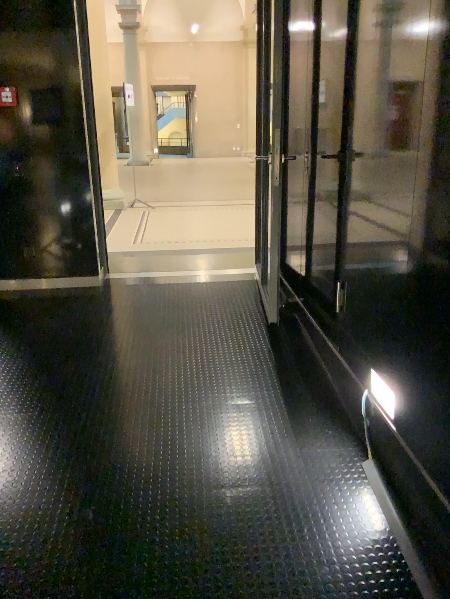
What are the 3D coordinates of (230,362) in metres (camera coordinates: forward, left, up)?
(3.14, -0.03, -0.36)

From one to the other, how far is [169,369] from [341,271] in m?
1.11

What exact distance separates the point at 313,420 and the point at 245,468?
50 centimetres

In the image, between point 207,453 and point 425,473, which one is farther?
point 207,453

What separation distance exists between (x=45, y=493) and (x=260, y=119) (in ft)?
8.87

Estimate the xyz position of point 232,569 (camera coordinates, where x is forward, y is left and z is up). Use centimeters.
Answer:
(180, -3, -90)

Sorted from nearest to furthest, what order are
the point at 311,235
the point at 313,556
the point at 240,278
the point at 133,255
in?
the point at 313,556, the point at 311,235, the point at 240,278, the point at 133,255

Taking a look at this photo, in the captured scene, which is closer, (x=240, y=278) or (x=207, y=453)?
(x=207, y=453)

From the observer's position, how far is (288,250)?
13.4ft

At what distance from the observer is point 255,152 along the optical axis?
12.5 feet

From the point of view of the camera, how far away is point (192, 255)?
16.2 ft

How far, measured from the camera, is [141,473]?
88.9 inches

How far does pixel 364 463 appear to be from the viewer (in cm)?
229

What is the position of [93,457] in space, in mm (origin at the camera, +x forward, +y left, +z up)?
(2350, 575, -694)

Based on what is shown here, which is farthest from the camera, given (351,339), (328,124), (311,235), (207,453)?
(311,235)

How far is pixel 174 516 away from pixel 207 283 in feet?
8.62

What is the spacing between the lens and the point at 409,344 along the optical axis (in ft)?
6.62

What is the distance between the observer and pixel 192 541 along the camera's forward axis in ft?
6.26

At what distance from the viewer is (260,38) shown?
3.56 meters

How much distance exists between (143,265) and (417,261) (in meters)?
3.23

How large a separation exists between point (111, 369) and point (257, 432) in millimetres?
1013

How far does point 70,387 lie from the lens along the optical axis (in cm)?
291

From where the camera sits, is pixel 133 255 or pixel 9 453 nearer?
pixel 9 453
